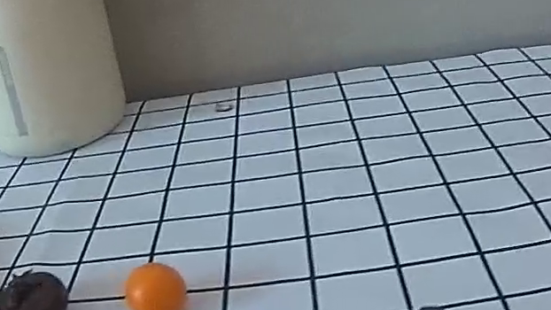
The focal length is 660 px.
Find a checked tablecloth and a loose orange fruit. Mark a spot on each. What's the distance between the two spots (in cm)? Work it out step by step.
Checked tablecloth: pixel (529, 193), depth ≈ 37.4 cm
Loose orange fruit: pixel (157, 291), depth ≈ 32.4 cm
Gap across the image ≈ 22.8 cm
Depth gap = 37.4 - 32.4 = 5.0 cm
Total distance = √(gap across the image² + depth gap²) = √(22.8² + 5.0²) = 23.3 cm
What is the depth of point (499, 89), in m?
0.52
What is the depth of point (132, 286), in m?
0.33
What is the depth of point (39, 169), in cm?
53.5
